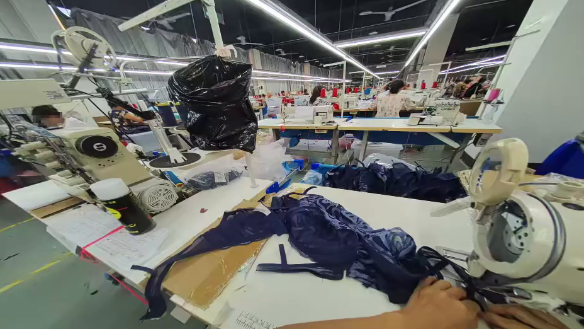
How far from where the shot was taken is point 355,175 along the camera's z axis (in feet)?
2.686

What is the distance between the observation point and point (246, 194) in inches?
27.09

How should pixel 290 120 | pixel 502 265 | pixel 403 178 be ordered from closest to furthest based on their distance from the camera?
pixel 502 265 < pixel 403 178 < pixel 290 120

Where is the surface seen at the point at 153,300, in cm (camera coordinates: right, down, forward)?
(-27.4, 35.5, 33.8)

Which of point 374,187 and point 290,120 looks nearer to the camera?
point 374,187

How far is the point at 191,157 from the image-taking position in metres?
0.487

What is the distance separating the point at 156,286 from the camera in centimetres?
33.8

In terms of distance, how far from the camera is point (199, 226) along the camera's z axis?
498 millimetres

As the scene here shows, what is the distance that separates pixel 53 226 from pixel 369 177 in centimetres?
108.1

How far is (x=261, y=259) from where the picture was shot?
38.7 cm

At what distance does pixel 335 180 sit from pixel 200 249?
624mm

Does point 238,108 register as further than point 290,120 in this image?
No

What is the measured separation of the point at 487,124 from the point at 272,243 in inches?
88.26

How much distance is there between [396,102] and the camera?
3.029 metres

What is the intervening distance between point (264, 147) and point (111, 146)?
519 millimetres

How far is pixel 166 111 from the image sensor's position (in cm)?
77.5

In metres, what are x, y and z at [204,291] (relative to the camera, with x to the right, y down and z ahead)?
(-0.159, 0.305, 0.320)

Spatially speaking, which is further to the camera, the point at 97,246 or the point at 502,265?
the point at 97,246

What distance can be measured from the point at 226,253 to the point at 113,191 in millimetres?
339

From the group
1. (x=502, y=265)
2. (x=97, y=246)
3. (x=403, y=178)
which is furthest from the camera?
(x=403, y=178)

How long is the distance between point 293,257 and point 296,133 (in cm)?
212.9

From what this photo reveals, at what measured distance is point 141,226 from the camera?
1.629ft

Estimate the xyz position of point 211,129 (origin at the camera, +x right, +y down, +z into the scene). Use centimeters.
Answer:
(-20.1, -11.2, 49.8)
